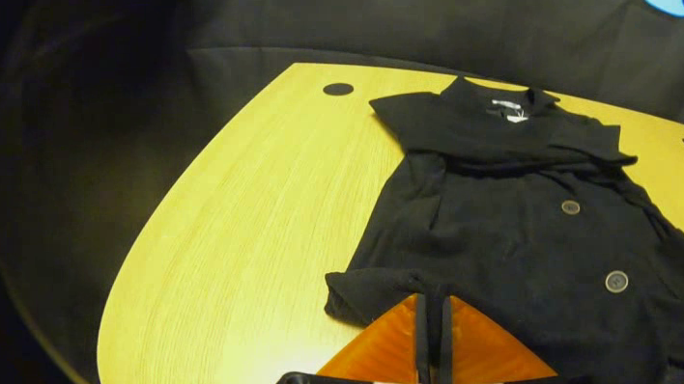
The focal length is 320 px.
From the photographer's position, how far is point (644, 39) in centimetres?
37.1

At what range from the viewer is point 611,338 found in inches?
5.40

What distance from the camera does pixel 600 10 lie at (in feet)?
1.32

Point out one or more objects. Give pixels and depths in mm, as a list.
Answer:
- yellow wooden table (227, 235): 269 mm
- black cloth wall (420, 13): 617 mm
- black buttoned garment (527, 235): 232 mm

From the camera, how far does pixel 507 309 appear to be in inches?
7.21

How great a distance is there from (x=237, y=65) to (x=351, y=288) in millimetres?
859

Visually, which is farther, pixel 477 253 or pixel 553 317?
pixel 477 253

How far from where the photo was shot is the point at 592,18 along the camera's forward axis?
0.43m

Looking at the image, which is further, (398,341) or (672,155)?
(672,155)

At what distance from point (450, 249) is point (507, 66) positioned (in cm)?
65.4

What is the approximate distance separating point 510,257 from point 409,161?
0.506 feet

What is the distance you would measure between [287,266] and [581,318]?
0.772 ft

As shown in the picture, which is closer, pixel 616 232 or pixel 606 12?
pixel 616 232

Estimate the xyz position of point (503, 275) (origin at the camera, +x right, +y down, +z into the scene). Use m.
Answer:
(0.121, 0.078, 0.207)

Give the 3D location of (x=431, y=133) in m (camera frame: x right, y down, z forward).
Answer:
(0.100, -0.076, 0.331)

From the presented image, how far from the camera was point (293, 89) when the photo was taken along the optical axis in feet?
1.66

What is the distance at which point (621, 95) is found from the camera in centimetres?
50.5

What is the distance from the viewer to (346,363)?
9.0 cm
